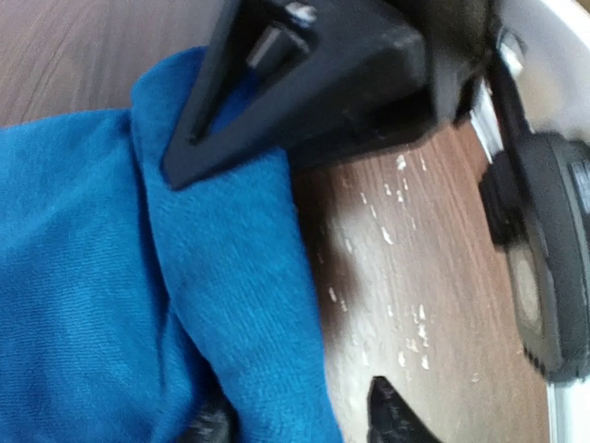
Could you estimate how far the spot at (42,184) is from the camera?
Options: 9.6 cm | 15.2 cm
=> 9.6 cm
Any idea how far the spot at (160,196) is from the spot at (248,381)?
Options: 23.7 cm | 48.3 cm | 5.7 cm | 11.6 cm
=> 5.7 cm
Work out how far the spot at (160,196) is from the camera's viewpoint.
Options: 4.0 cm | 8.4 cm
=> 8.4 cm
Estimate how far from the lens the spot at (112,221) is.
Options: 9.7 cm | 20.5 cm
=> 9.7 cm
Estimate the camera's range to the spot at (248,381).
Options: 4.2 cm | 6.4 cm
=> 6.4 cm
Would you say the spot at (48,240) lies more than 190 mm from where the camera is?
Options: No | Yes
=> No
